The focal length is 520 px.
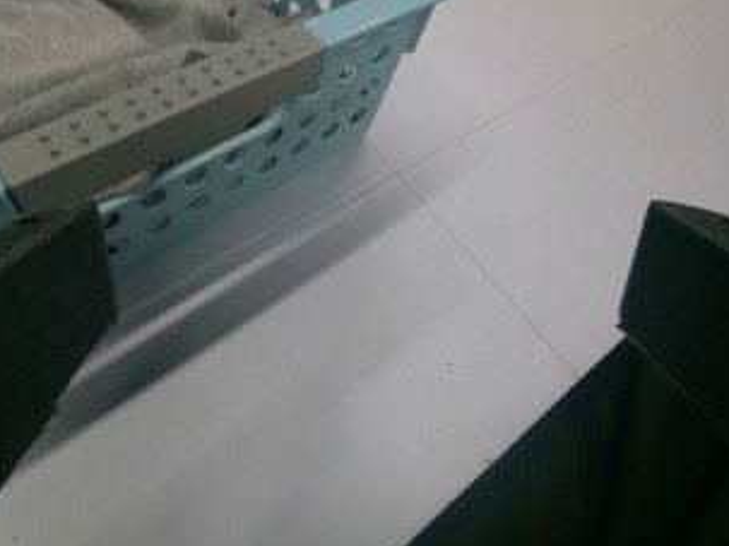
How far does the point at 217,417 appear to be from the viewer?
6.47 inches

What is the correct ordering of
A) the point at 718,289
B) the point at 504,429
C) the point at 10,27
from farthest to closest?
the point at 504,429
the point at 10,27
the point at 718,289

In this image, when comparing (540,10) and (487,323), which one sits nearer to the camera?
(487,323)

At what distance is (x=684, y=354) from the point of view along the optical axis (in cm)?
8.0

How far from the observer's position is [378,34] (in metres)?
0.162

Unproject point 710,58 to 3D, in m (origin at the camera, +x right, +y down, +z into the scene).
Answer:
(0.200, -0.124, 0.313)

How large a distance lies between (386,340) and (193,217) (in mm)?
80

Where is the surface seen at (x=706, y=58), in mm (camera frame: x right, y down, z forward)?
(197, -124, 312)

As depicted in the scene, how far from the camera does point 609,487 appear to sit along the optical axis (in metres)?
0.186

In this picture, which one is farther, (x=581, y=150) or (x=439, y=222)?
(x=581, y=150)

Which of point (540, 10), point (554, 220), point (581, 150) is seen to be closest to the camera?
point (554, 220)

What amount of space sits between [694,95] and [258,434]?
0.950 ft

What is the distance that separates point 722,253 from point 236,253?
152mm

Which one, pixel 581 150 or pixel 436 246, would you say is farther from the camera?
pixel 581 150

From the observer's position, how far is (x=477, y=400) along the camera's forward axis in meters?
0.187

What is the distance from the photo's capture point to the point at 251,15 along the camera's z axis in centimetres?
20.5

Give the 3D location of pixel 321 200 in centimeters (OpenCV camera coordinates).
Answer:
(-1.8, -2.9, 20.9)

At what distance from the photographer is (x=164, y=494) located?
151 millimetres

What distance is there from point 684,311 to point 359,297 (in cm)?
12.4

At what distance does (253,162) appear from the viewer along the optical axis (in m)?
0.173

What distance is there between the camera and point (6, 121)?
4.73 inches

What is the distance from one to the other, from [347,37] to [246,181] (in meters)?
0.068

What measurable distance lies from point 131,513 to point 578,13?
0.330m
